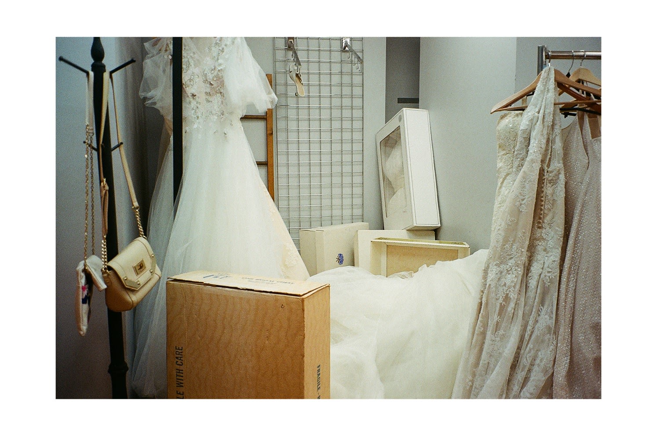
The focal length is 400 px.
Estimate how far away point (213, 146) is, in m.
1.900
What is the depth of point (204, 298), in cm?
138.2
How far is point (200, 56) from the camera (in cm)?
184.0
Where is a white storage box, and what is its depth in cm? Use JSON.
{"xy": [408, 173], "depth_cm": 246.6}
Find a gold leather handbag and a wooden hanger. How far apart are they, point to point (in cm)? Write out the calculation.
Gold leather handbag: pixel (135, 254), depth ≈ 134.0 cm
Wooden hanger: pixel (563, 86), depth ≈ 143.5 cm
Difference across the image ≈ 158.9 cm
Depth difference = 143.5 - 134.0 = 9.5 cm
Distance = sqrt(difference across the image^2 + depth difference^2) = sqrt(158.9^2 + 9.5^2) = 159.2 cm
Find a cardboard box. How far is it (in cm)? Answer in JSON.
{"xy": [246, 337], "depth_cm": 132.1}
